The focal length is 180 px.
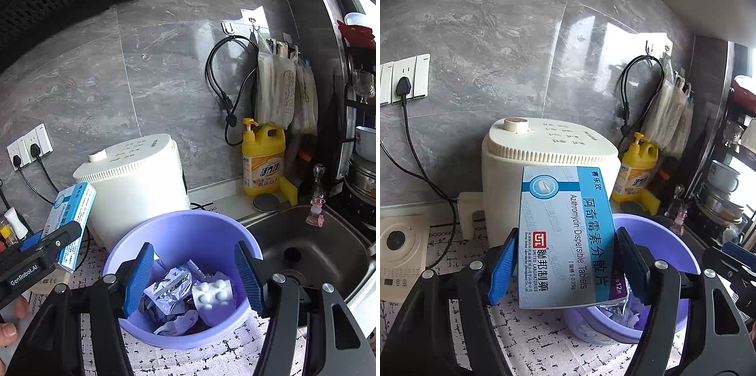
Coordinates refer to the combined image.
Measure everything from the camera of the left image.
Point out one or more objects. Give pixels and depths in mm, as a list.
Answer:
- grey marble-patterned wall [106, 86]: 364 mm
- white blister pack [213, 292]: 209 mm
- round lavender plastic bin [184, 228]: 276 mm
- cream rice cooker [135, 185]: 250 mm
- crumpled silver foil sachet [168, 292]: 218 mm
- yellow dish-soap bottle [262, 161]: 475 mm

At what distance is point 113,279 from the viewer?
0.245 feet

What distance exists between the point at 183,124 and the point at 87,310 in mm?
465

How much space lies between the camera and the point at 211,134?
0.491m

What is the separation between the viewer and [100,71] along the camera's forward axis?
0.340 meters

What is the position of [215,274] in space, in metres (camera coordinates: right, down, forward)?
(0.048, 0.149, 0.280)

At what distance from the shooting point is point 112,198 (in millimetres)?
253

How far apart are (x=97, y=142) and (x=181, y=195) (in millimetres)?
291

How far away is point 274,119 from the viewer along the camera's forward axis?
1.402ft

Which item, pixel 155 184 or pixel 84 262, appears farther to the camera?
pixel 84 262

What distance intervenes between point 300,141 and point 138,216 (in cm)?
56.1

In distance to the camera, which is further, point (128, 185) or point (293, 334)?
point (128, 185)

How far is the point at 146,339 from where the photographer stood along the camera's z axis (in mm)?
113

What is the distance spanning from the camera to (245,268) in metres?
0.090

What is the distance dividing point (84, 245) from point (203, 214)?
44.4 cm

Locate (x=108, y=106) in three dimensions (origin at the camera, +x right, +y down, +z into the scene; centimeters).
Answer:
(-20.3, -21.0, 39.1)

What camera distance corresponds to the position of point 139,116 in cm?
42.4

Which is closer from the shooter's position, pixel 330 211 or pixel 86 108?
pixel 86 108
